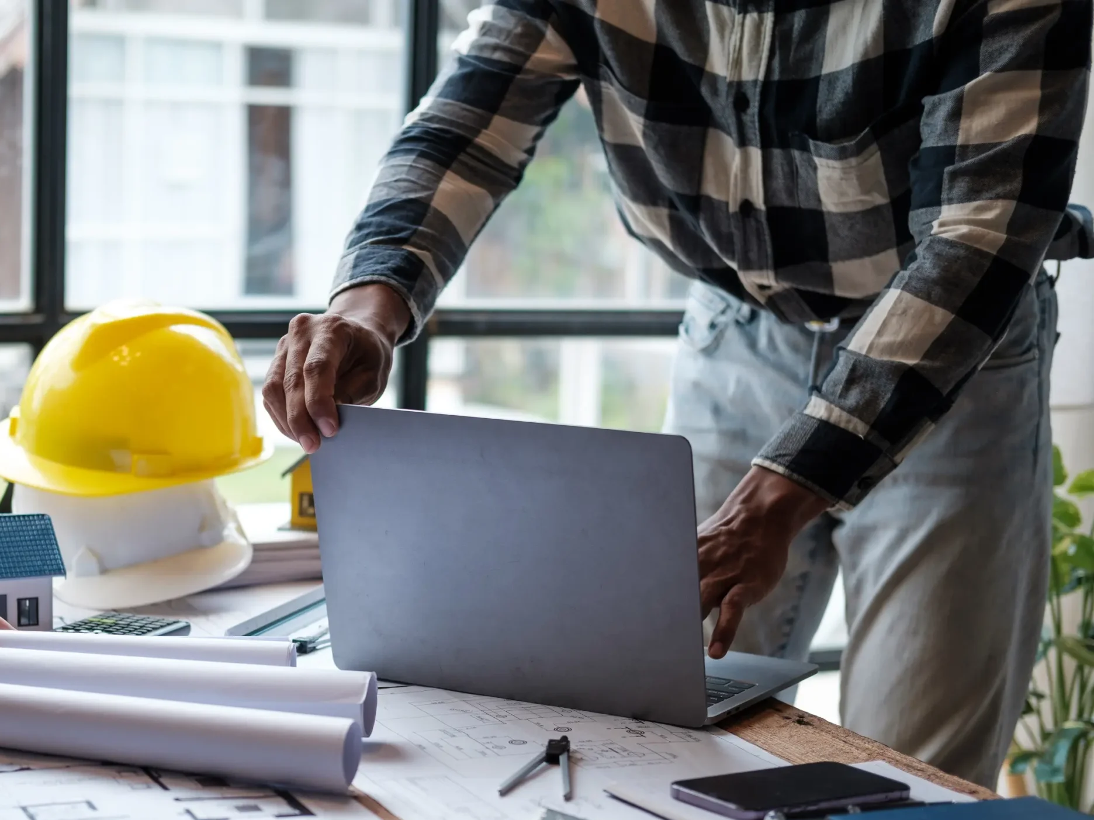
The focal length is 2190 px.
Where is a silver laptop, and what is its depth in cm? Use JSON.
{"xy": [526, 567], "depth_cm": 173.6}
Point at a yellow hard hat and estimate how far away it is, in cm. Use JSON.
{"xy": [128, 405], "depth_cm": 221.4}
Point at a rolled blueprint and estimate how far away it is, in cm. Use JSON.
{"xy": [117, 727], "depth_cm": 158.2}
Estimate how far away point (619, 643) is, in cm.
172.1
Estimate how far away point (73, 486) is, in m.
2.186
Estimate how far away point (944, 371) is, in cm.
188.2
